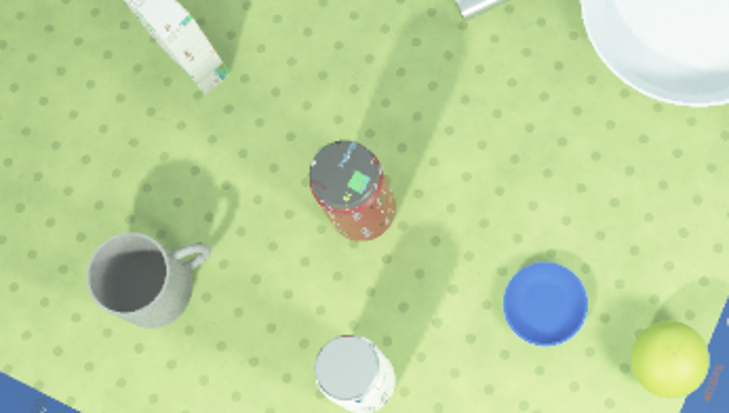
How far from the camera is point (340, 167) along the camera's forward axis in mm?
1188

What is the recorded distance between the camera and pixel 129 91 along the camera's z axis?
4.581 ft

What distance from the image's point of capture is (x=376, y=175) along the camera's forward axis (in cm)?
118.2

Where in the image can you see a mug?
(142, 277)

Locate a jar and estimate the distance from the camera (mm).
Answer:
[352,190], 1181 mm

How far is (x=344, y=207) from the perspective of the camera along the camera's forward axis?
1.18m

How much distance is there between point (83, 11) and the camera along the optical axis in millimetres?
1427
